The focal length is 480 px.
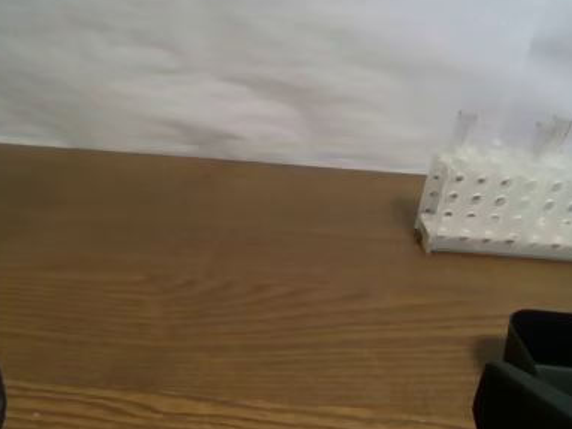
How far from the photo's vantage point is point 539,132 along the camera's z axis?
629mm

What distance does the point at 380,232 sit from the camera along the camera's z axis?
512mm

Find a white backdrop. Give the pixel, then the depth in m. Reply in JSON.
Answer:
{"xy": [215, 32], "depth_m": 0.560}

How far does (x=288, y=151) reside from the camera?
640mm

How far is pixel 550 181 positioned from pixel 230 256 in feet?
0.962

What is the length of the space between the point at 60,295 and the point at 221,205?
20.6 cm

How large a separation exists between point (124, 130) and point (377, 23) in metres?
0.338

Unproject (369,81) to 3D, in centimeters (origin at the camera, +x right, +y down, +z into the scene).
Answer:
(9.9, -16.0, 59.5)

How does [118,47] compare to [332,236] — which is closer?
[332,236]

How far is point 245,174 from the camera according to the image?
606mm

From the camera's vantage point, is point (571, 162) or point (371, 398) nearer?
point (371, 398)

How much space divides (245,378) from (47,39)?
0.477 m

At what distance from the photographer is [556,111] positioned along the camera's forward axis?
619 millimetres

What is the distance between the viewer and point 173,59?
57.5 centimetres

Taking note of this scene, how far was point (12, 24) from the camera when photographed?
1.797ft

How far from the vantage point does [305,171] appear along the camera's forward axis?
0.627 meters

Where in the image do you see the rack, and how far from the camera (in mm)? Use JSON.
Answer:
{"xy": [530, 207], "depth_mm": 464}

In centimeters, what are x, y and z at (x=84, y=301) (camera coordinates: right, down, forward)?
(-16.1, 6.9, 37.1)

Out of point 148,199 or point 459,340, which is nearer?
point 459,340
